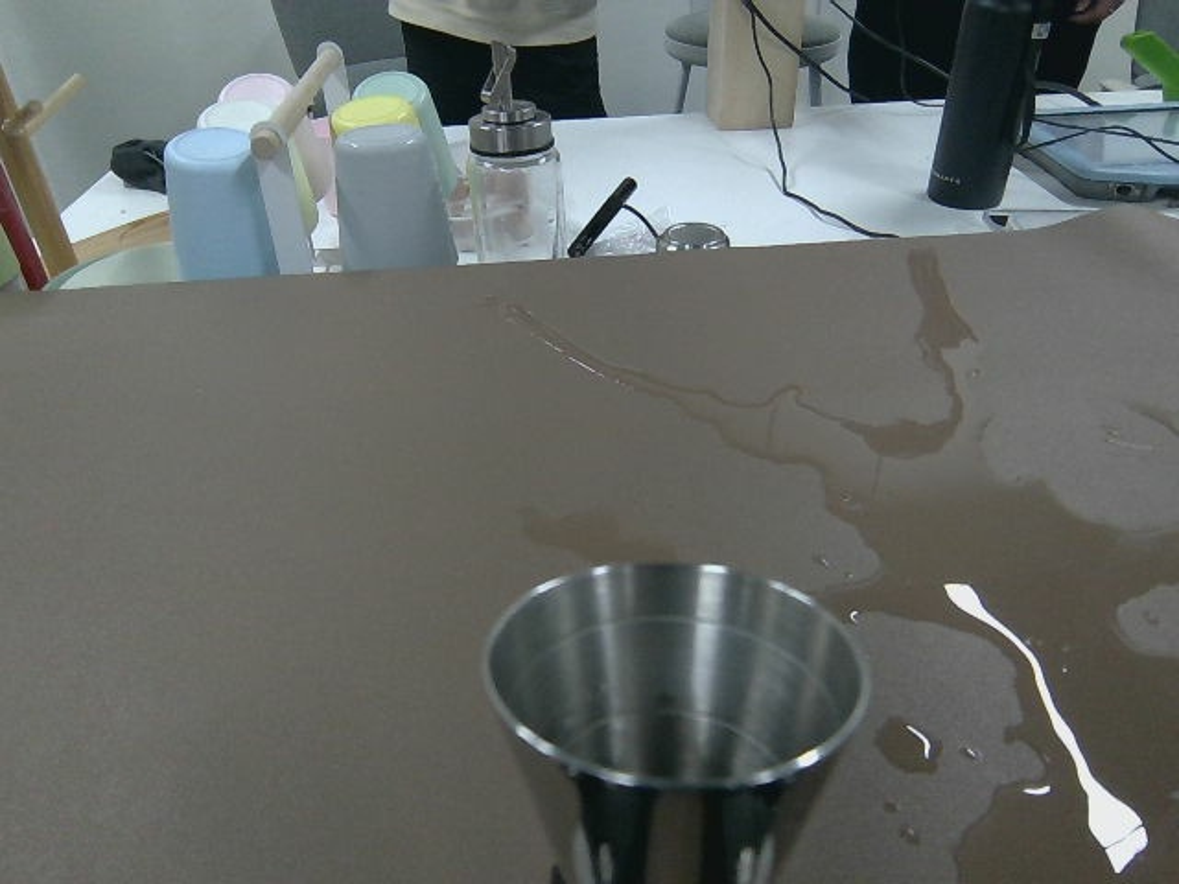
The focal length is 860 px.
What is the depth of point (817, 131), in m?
1.046
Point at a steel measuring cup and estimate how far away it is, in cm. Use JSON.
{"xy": [677, 739], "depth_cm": 20.5}
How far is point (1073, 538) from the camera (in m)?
0.296
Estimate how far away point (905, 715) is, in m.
0.239
